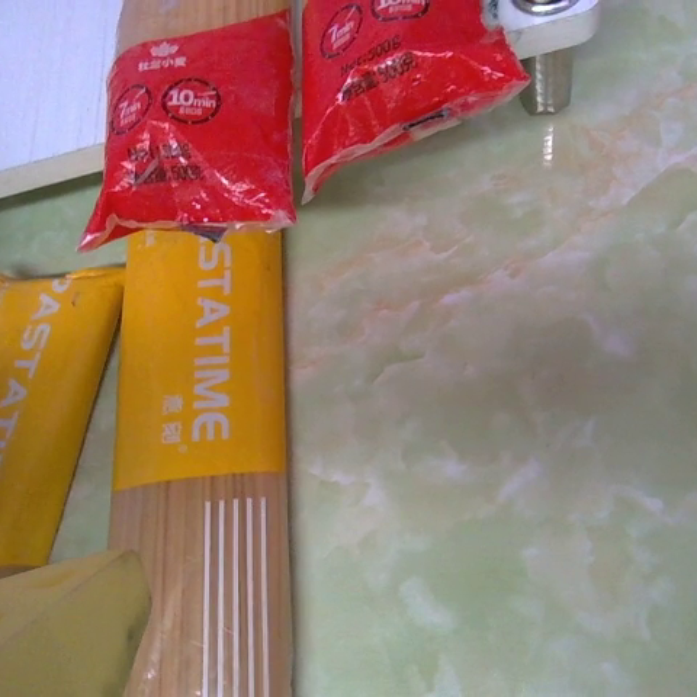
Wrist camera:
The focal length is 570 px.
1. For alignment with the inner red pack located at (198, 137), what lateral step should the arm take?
Just about 8.2 centimeters left.
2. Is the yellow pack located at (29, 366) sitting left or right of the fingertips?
Left, I think.
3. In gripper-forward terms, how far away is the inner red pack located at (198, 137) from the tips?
Looks like 15.0 centimeters.
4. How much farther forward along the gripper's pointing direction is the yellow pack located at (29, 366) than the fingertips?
17.9 centimeters from the fingertips.
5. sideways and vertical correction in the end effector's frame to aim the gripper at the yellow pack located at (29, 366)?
The gripper should go 19.3 centimeters left and 5.2 centimeters down.
